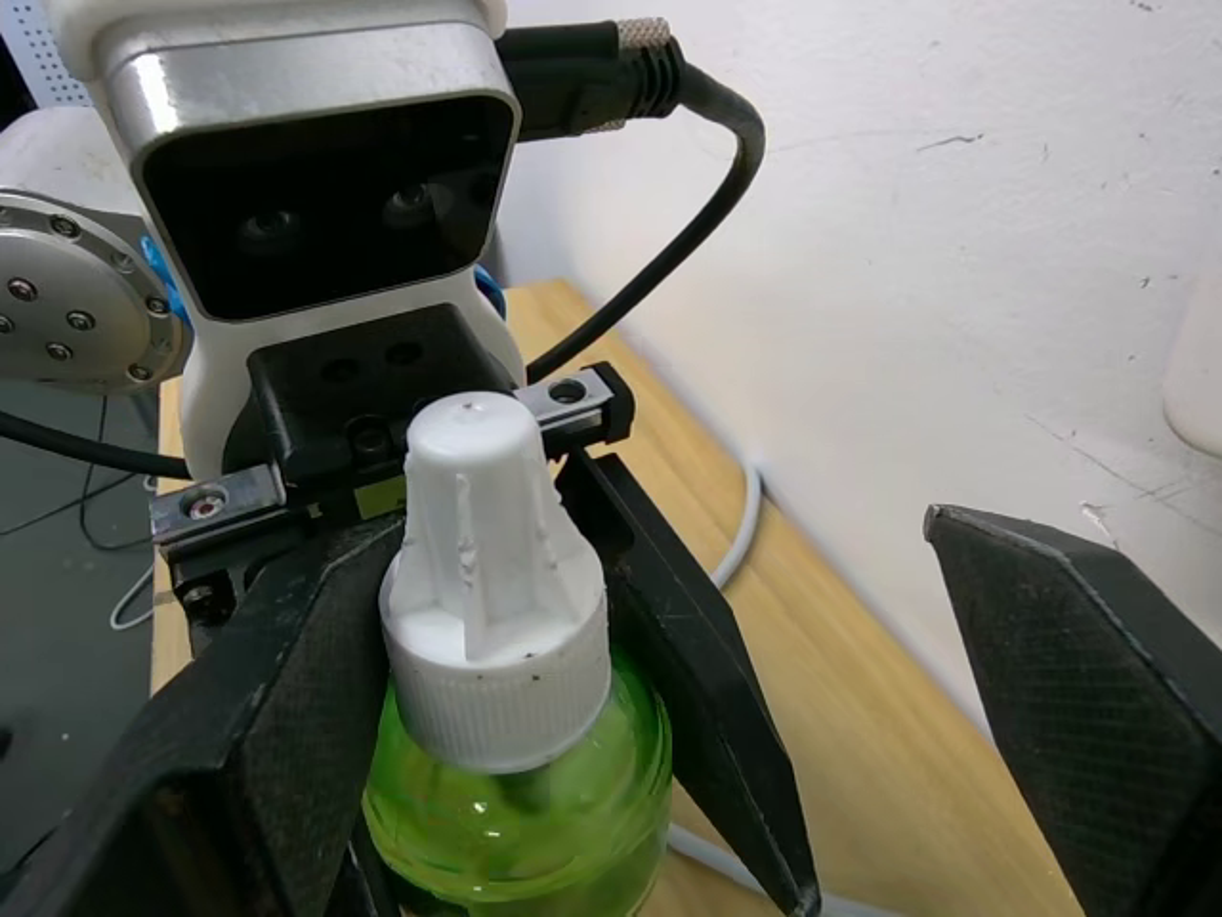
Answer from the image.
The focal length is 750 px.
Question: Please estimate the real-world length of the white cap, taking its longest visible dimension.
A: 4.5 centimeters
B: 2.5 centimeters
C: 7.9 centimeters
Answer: A

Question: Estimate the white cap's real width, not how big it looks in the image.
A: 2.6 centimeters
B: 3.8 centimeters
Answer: A

